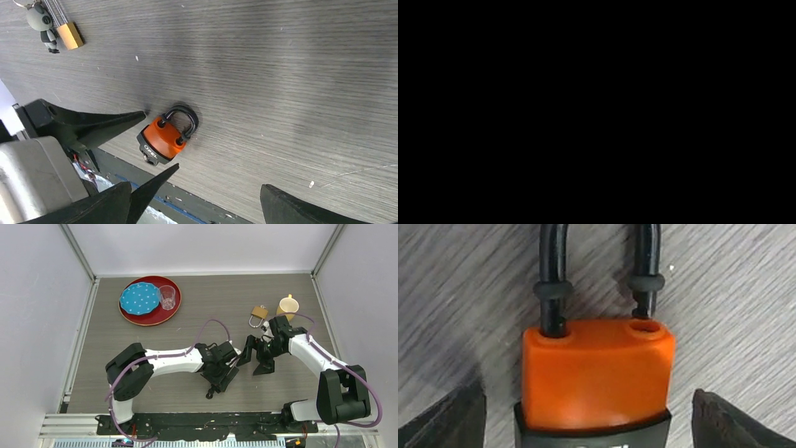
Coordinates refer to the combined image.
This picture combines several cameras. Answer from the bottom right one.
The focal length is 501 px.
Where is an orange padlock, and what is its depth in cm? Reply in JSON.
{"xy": [597, 373], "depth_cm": 13.6}
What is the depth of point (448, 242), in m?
0.127
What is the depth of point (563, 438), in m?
0.140
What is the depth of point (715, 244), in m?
0.144
